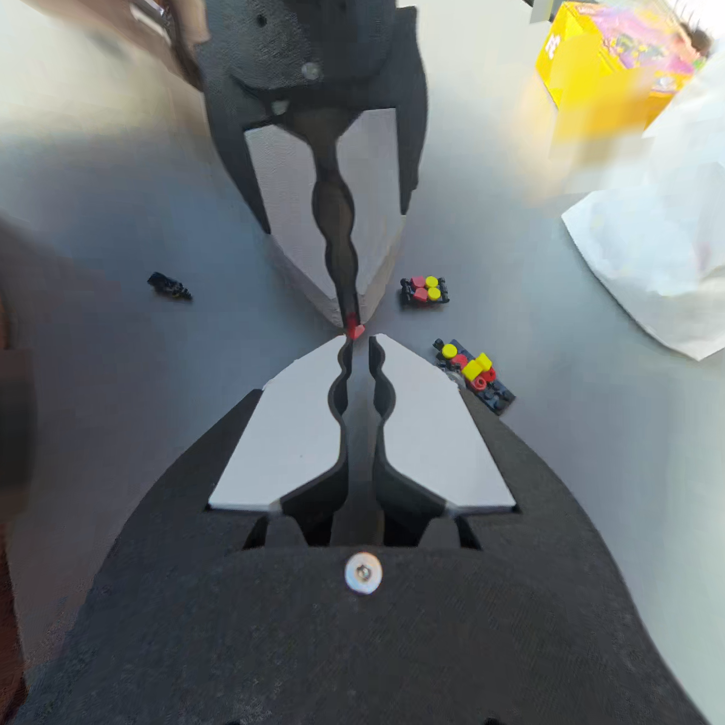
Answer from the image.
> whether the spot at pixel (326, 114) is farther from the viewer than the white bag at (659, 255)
no
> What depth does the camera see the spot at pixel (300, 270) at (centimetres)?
approx. 14.4 centimetres
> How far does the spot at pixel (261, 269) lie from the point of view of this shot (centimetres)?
approx. 18.9 centimetres
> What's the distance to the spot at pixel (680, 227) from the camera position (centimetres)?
approx. 17.2 centimetres
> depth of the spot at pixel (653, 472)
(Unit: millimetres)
approx. 169 millimetres
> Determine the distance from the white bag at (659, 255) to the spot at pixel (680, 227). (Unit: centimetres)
approx. 1.6 centimetres
